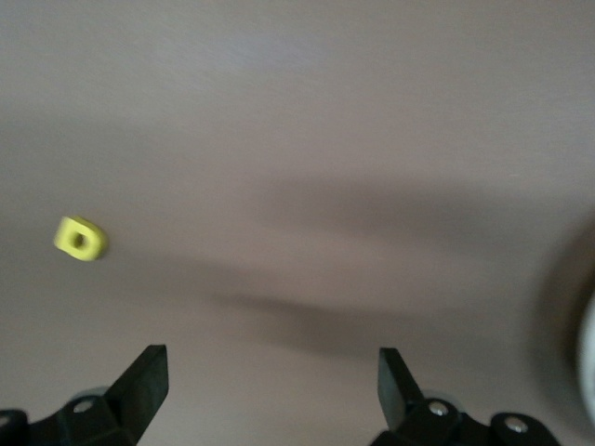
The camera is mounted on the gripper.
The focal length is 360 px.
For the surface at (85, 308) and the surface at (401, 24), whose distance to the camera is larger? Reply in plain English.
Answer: The surface at (85, 308) is the farther one.
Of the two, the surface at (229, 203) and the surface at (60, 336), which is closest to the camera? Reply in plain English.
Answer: Should be the surface at (229, 203).
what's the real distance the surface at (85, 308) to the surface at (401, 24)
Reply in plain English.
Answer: Somewhere around 266 millimeters.
